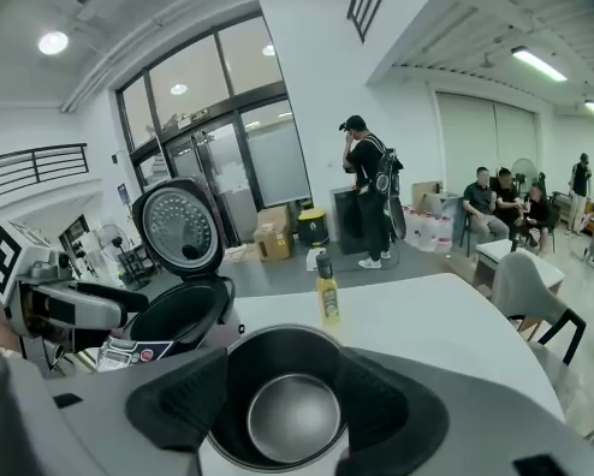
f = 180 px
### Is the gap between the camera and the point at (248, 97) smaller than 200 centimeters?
No

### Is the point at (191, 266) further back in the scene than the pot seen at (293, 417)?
Yes

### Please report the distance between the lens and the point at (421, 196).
278.9 centimeters

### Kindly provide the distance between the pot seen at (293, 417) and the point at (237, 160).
346.3 centimeters

